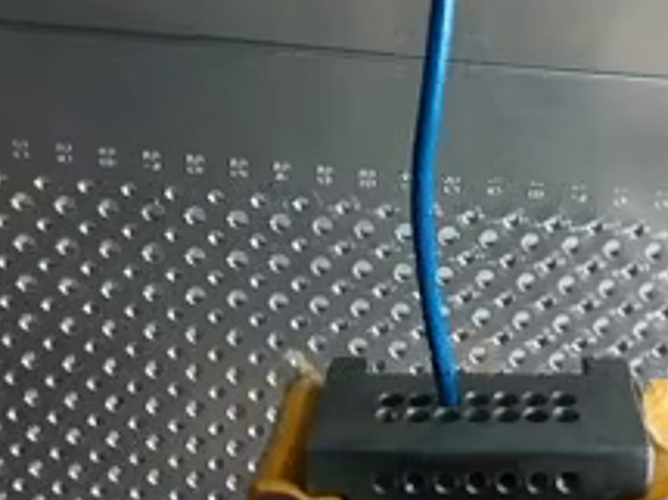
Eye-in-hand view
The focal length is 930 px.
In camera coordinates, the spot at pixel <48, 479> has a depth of 0.505 meters.
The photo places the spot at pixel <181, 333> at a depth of 0.474 meters.
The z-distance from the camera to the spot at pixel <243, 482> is 0.494 meters.
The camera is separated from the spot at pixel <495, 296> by 0.449 meters.
